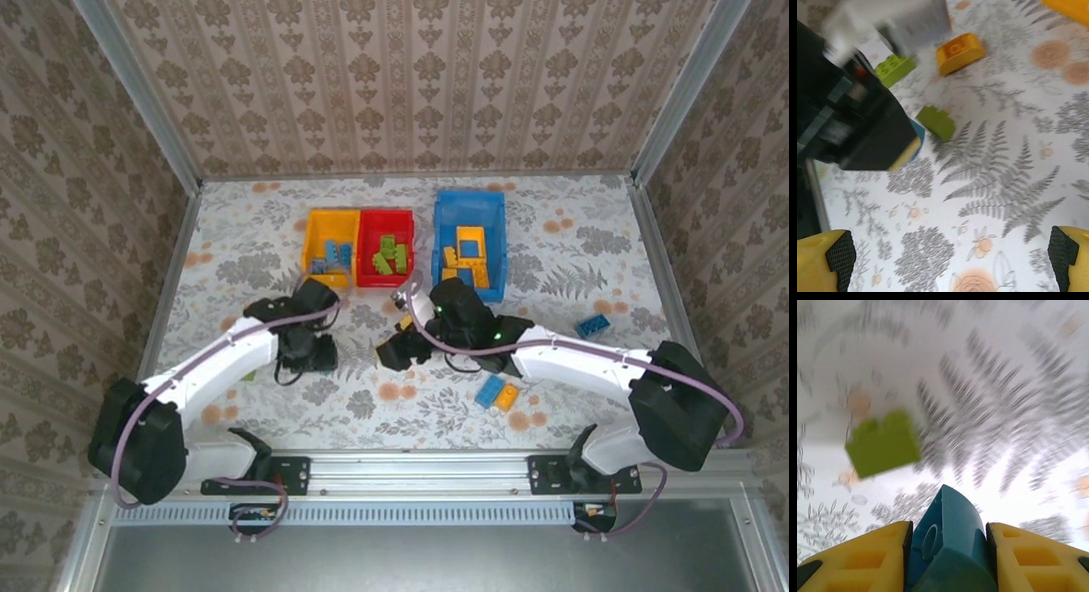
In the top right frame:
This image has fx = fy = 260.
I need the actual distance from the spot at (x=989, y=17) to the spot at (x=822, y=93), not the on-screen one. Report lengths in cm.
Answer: ~27.8 centimetres
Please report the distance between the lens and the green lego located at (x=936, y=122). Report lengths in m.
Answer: ~0.266 metres
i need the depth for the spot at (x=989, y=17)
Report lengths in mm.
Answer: ~346 millimetres
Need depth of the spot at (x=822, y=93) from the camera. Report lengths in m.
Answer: ~0.148 metres
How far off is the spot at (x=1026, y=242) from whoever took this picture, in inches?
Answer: ~8.3 inches
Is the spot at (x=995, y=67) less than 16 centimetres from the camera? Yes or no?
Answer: no
